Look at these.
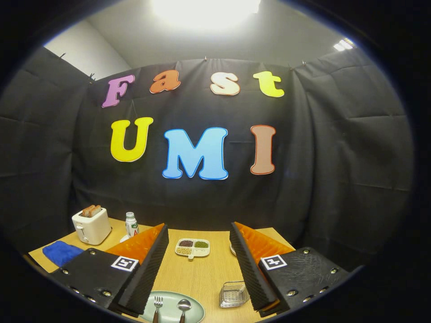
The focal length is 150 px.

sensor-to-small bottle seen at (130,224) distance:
19.6 in
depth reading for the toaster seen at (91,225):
15.4 in
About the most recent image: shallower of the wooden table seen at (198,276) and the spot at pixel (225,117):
The wooden table seen at (198,276)
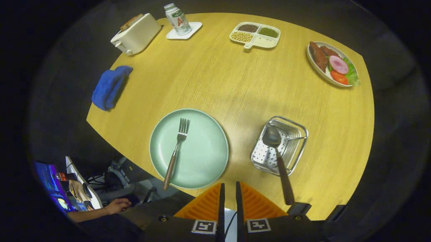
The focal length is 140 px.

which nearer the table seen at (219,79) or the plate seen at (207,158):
The plate
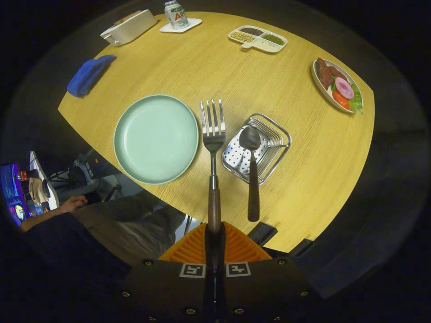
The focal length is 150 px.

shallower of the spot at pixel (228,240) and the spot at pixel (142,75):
The spot at pixel (228,240)
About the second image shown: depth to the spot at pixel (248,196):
4.1 in
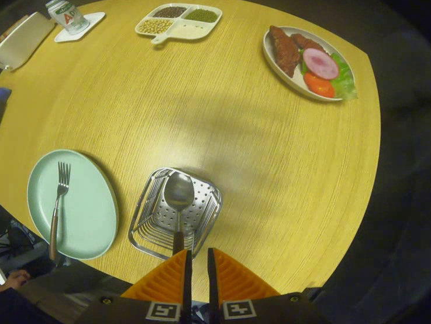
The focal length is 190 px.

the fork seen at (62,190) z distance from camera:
9.8 in
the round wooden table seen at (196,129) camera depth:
11.0 in
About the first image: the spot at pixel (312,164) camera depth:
29.9 in
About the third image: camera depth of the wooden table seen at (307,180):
11.2 in
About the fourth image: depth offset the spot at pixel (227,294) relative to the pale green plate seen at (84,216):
-7.0 in
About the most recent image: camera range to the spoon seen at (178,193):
10.3 in
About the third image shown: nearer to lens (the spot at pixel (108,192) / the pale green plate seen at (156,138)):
The pale green plate seen at (156,138)
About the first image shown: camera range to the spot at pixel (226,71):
32.2 in
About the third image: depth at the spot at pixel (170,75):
11.7 in
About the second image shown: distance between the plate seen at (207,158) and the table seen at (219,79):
9.3 in
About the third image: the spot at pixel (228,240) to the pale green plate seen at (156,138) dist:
11.0 in
